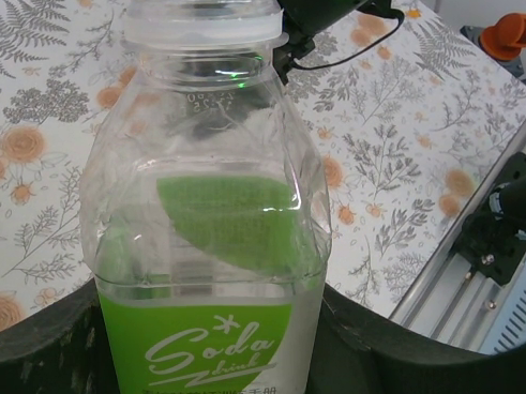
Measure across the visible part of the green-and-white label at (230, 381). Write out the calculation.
Actual span ~ 4.5 cm
Opposite edges: (119, 387), (306, 378)
Span in the image = sqrt((306 - 119)**2 + (387 - 378)**2) = 187 px
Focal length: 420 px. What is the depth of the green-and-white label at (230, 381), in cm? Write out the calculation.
Distance = focal length * actual span / span in the image = 420 * 4.5 / 187 = 10.1 cm
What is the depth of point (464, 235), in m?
0.476
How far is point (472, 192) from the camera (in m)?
0.518
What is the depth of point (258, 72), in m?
0.084
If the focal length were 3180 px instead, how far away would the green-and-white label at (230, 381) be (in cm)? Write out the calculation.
Distance = focal length * actual span / span in the image = 3180 * 4.5 / 187 = 76.5 cm
